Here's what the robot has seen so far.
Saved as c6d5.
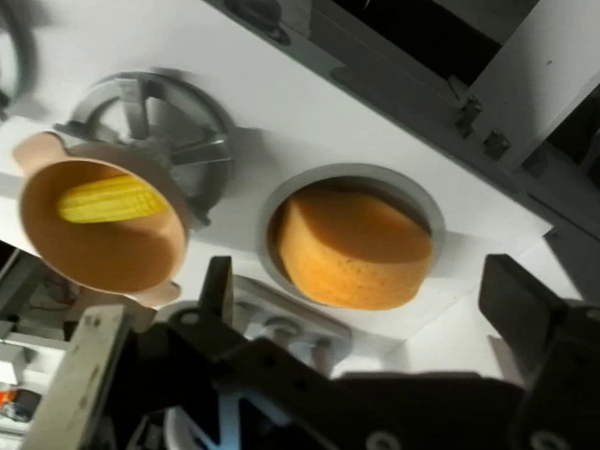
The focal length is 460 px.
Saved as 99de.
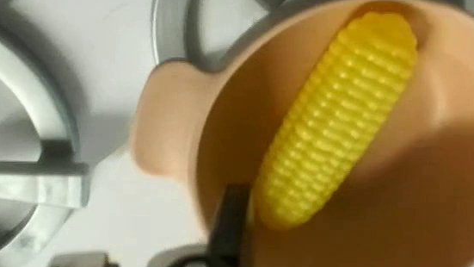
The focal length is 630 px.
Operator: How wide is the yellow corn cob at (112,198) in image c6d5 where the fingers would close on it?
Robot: Around 1.2in, I'd say.
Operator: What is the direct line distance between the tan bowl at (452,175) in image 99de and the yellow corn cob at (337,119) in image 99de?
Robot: Estimated: 2.3in.
